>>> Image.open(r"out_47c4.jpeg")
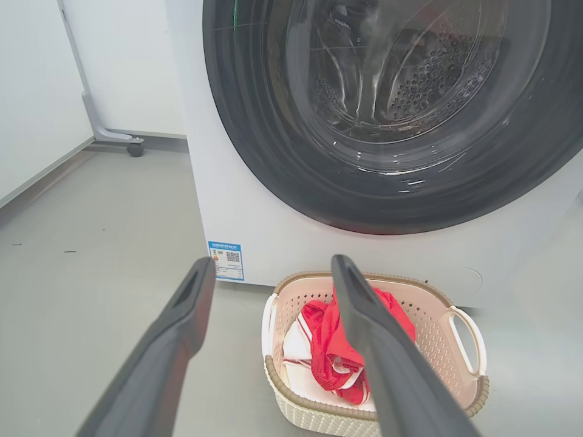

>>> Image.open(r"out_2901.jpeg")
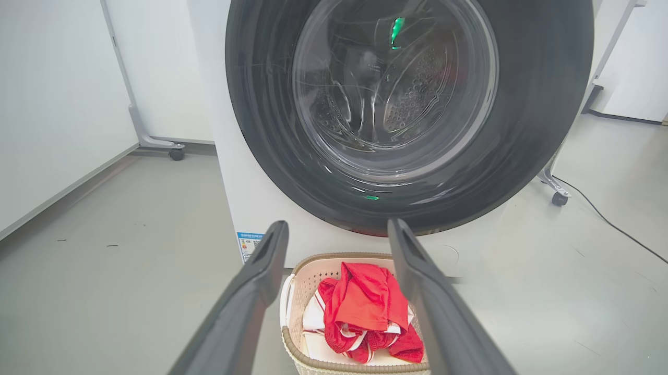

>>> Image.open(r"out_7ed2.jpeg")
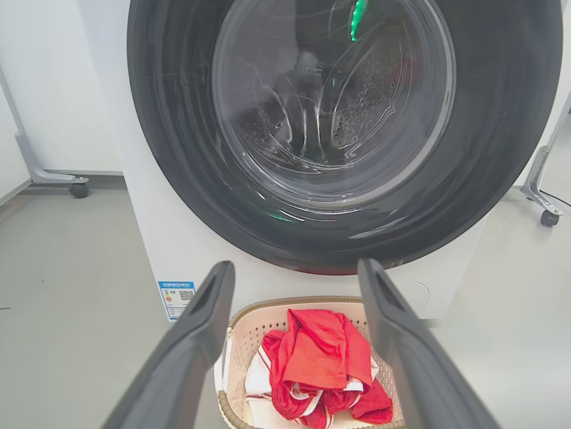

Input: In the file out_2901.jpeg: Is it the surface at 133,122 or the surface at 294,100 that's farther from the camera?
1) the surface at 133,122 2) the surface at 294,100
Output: 1
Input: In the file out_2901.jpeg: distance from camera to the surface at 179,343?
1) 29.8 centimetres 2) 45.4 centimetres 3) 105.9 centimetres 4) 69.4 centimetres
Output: 2
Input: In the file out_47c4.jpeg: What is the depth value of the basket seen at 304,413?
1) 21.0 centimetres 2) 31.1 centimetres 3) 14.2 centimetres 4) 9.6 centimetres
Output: 2
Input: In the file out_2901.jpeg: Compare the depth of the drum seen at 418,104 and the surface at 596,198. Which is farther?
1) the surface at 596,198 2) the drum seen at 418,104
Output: 1
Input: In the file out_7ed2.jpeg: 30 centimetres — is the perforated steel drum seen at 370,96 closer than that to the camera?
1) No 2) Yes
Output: 1
